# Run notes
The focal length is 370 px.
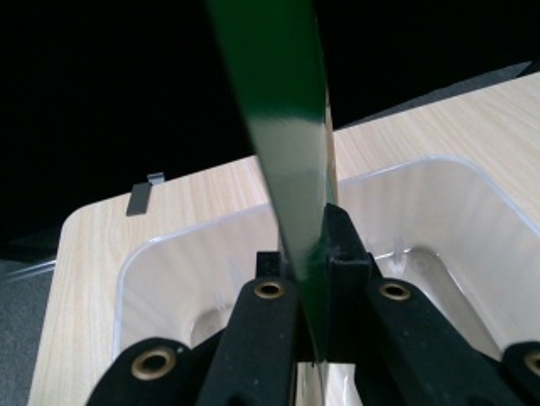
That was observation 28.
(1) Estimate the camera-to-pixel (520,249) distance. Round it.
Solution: Somewhere near 21 centimeters.
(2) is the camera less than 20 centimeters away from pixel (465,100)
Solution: no
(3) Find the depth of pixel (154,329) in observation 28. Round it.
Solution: It's roughly 24 centimeters from the lens.
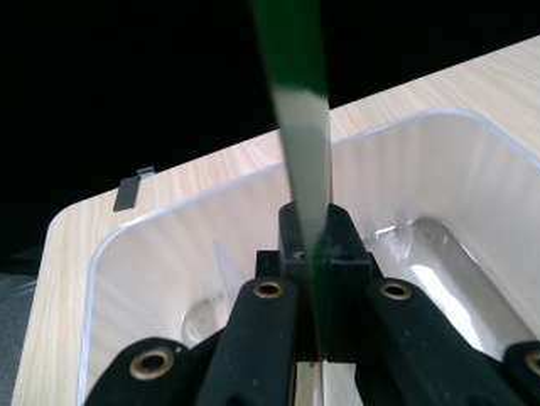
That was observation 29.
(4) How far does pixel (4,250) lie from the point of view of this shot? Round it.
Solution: About 102 centimeters.
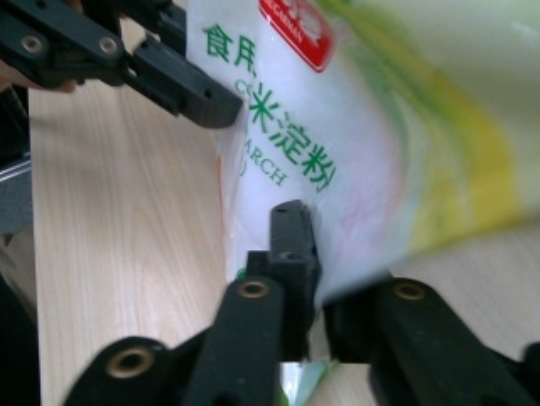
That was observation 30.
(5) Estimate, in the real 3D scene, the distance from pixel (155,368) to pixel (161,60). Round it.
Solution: The distance is about 11 centimeters.
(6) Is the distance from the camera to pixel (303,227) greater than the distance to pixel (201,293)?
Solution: no
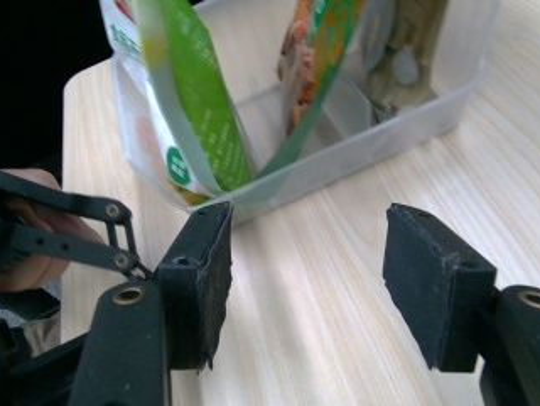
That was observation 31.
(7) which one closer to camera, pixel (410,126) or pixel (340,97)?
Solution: That would be pixel (410,126).
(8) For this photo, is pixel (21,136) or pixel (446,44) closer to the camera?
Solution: Pixel (446,44), by the look of it.
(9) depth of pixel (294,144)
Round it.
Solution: It's about 21 centimeters away.
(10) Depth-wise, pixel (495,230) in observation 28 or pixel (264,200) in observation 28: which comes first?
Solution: I'd say pixel (495,230) in observation 28.
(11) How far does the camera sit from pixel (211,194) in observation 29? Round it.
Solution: Pixel (211,194) in observation 29 sits about 21 centimeters away.
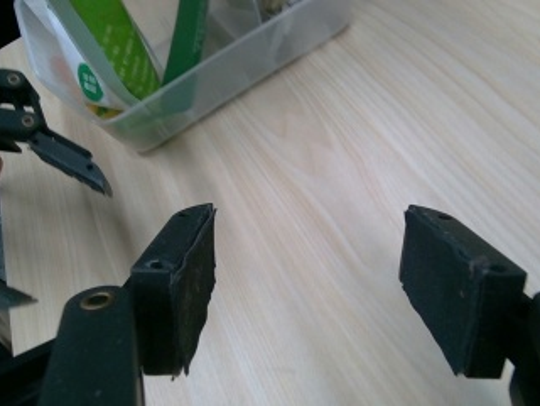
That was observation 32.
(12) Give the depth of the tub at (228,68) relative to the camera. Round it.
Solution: Roughly 27 centimeters from the viewpoint.
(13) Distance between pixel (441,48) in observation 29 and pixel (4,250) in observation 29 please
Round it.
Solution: About 131 centimeters, straight-line.
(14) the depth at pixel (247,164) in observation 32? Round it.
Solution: The depth is 27 centimeters.
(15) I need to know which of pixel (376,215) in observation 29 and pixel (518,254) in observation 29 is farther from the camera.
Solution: Pixel (376,215) in observation 29 is more distant.
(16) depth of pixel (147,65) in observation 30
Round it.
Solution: The depth is 13 centimeters.
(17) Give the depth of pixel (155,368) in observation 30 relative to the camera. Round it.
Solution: I'd say 5 centimeters.
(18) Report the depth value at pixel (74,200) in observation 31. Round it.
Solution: Roughly 16 centimeters.
